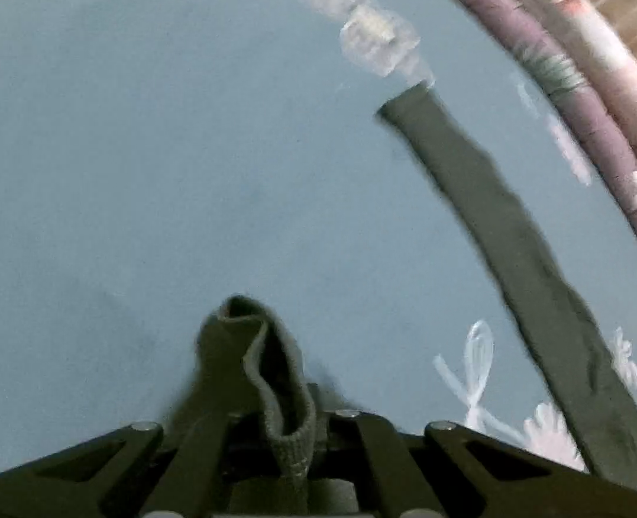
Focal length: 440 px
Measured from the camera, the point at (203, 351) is 18 cm away.
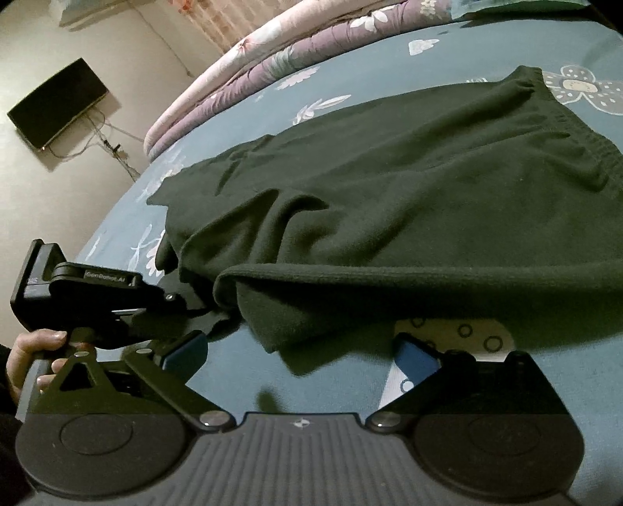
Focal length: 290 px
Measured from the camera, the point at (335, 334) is 17 cm away.
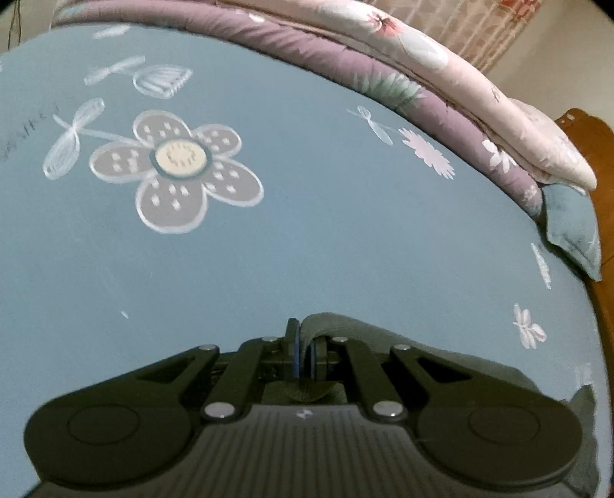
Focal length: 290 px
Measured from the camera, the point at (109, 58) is 31 cm away.
